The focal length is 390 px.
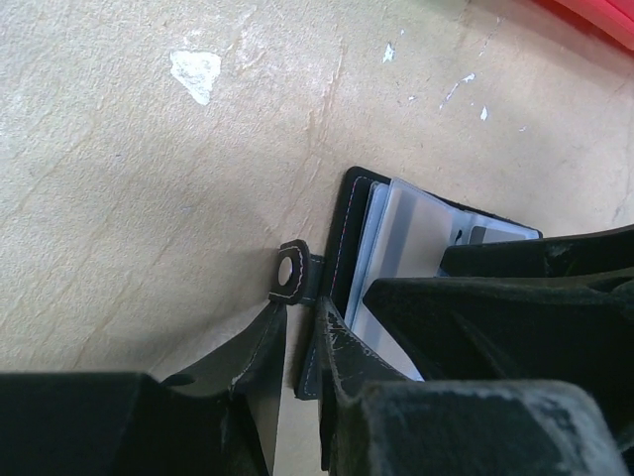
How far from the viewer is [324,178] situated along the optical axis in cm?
16.2

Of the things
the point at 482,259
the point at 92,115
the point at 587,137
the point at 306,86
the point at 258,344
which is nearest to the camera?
the point at 258,344

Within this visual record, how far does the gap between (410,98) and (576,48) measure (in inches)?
5.73

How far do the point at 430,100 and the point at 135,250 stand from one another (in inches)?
5.76

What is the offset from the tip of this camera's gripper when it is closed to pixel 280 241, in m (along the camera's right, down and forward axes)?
(-0.008, -0.025, 0.008)

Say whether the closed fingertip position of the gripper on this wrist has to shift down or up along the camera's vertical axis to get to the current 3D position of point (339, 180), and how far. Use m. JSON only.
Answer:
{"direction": "up", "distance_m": 0.051}

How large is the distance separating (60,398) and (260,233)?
120 mm

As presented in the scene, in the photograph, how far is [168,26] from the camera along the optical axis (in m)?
0.122

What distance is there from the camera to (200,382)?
0.234 ft

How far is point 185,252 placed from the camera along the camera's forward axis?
0.138m

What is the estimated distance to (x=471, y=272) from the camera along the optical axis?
190mm

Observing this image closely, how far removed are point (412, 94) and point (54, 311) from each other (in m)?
0.166

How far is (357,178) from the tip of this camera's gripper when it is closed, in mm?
59

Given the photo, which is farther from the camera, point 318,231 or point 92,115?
point 318,231

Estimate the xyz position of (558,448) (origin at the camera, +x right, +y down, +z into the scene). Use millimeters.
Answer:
(19, 16, 30)

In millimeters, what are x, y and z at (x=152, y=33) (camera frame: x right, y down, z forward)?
(-54, -66, 120)

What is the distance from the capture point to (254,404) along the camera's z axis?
0.222ft

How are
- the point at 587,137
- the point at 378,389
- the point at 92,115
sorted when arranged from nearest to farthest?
1. the point at 378,389
2. the point at 92,115
3. the point at 587,137

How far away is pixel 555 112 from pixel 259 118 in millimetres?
199

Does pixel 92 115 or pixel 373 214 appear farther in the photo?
pixel 373 214

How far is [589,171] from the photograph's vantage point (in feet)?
0.901

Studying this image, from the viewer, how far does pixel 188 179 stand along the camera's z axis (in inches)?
5.27

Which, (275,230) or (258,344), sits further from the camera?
(275,230)

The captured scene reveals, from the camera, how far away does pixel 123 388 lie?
33mm

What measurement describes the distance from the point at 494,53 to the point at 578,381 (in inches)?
6.77

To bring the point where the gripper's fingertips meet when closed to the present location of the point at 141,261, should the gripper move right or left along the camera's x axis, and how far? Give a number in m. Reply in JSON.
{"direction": "left", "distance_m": 0.053}

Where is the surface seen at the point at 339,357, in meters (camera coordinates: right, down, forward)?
(0.004, 0.026, 0.088)
